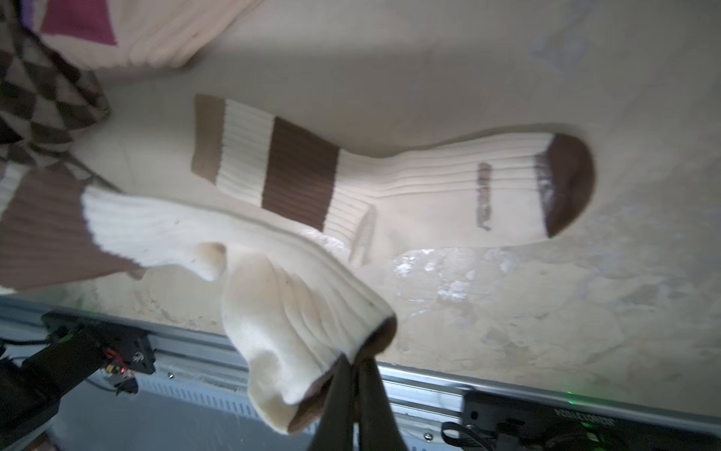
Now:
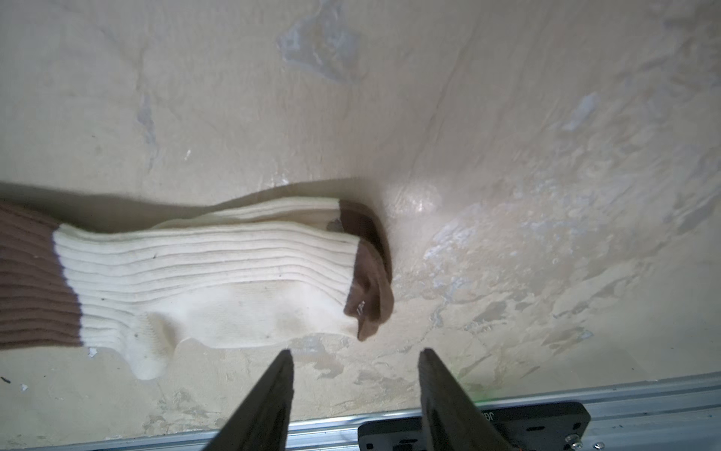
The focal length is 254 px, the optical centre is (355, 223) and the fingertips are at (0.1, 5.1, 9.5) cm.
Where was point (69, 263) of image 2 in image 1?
[338, 171]
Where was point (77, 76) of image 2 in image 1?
[390, 58]
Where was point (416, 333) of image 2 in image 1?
[557, 301]
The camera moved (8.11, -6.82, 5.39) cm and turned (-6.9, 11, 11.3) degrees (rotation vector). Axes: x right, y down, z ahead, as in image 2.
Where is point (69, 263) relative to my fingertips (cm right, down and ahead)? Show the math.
Same point in image 1: (338, 171)
Lens distortion: small
Without the rotation = (338, 171) rotated by (6.9, -11, -11.3) degrees = (273, 145)
Disparity in x = 273 − 69 = 204 px
Pixels from centre = 273 − 355 = -82 px
Depth = (focal length × move right − pixels from centre × move ahead) ÷ disparity = (254 × 8.11 − (-82) × 5.39) ÷ 204 = (2059.94 − (-441.98)) ÷ 204 = 2501.92 ÷ 204 = 12.3 cm
Right of the camera ≈ -14.0 cm
Down from the camera ≈ 1.8 cm
Offset = (right, down, depth) − fingertips = (-14.0, 1.8, 12.3) − (0.1, 5.1, 9.5) = (-14.1, -3.3, 2.8) cm
Is that point where the fingertips would close? no
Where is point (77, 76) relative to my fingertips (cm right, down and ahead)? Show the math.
Same point in image 1: (390, 58)
Lens distortion: small
Without the rotation = (390, 58) rotated by (6.9, -11, -11.3) degrees = (303, 11)
Disparity in x = 303 − 77 = 226 px
Pixels from centre = 303 − 355 = -52 px
Depth = (focal length × move right − pixels from centre × move ahead) ÷ disparity = (254 × 8.11 − (-52) × 5.39) ÷ 226 = (2059.94 − (-280.28)) ÷ 226 = 2340.22 ÷ 226 = 10.4 cm
Right of the camera ≈ -11.5 cm
Down from the camera ≈ -5.7 cm
Offset = (right, down, depth) − fingertips = (-11.5, -5.7, 10.4) − (0.1, 5.1, 9.5) = (-11.6, -10.8, 0.9) cm
Is that point where the fingertips would close? no
